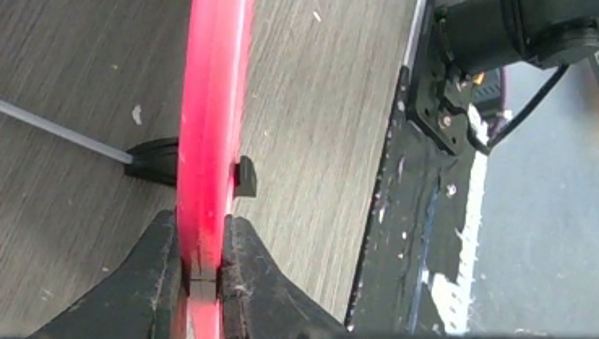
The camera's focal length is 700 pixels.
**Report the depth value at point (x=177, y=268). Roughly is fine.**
119 millimeters

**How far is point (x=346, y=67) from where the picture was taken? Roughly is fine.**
512 millimeters

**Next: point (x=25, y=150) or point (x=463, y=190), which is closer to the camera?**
point (x=25, y=150)

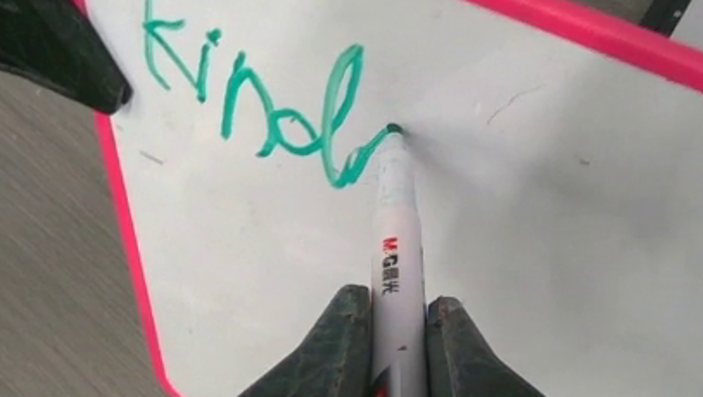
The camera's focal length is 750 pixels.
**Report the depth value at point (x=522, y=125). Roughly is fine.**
166 millimeters

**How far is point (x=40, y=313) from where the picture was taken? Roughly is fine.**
440 millimeters

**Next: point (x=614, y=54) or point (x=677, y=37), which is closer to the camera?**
point (x=614, y=54)

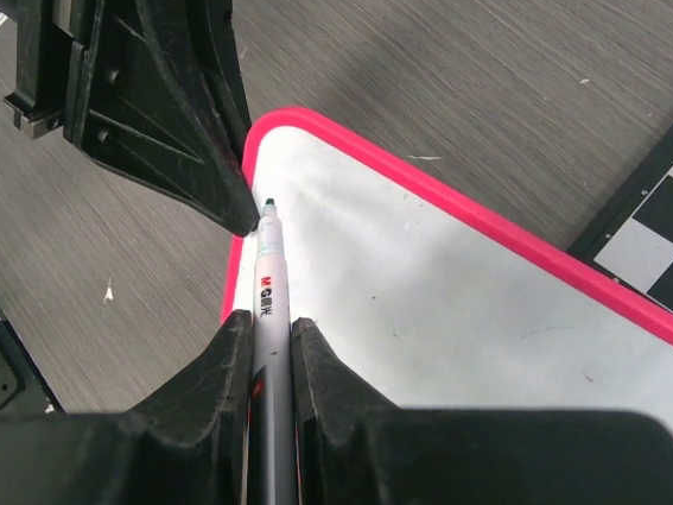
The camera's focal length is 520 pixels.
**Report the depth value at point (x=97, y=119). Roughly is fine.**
196 millimeters

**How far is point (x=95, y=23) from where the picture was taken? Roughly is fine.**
166 millimeters

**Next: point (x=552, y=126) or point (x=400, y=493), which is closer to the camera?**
point (x=400, y=493)

